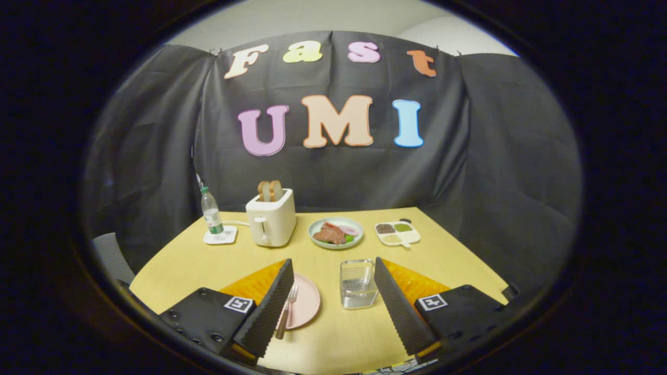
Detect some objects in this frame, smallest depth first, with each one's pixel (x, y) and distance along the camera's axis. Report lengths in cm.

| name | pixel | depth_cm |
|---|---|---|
| pink plate | [306, 305] | 30.0 |
| clear glass cup | [359, 290] | 34.8 |
| plastic water bottle | [209, 207] | 49.3 |
| white toaster | [272, 224] | 50.3 |
| white divided sauce dish | [404, 239] | 56.4 |
| plate of food | [336, 233] | 57.4 |
| bread slice | [263, 187] | 57.5 |
| white square coaster | [228, 235] | 57.8 |
| bread slice | [276, 193] | 59.5 |
| colorful letter | [354, 115] | 78.7 |
| colorful letter | [251, 143] | 80.7 |
| colorful letter | [408, 136] | 81.6 |

